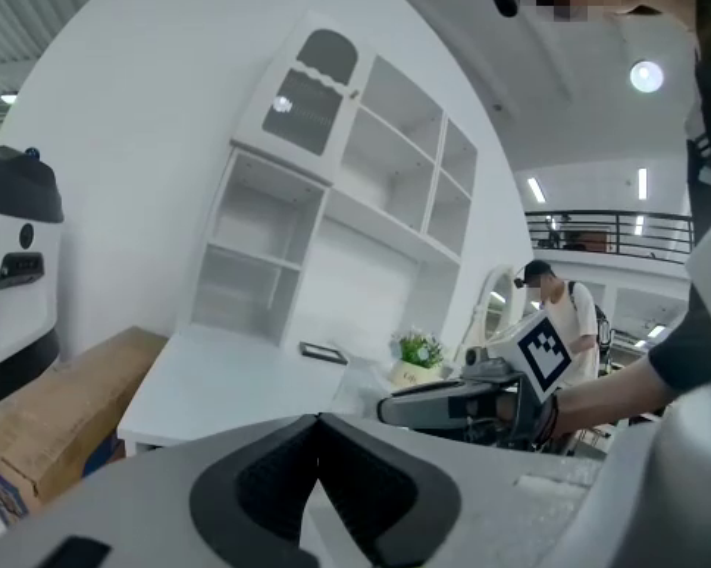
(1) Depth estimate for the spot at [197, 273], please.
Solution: Approximately 0.464 meters.
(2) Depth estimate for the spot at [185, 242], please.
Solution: Approximately 0.626 meters.
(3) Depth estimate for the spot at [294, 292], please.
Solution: Approximately 0.605 meters.
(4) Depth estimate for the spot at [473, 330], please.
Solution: Approximately 1.584 meters.
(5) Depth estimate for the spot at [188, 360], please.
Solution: Approximately 0.350 meters.
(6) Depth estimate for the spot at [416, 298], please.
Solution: Approximately 1.162 meters.
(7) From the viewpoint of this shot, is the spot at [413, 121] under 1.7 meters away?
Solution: yes
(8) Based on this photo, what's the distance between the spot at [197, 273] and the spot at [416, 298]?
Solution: Roughly 0.999 meters in a straight line.
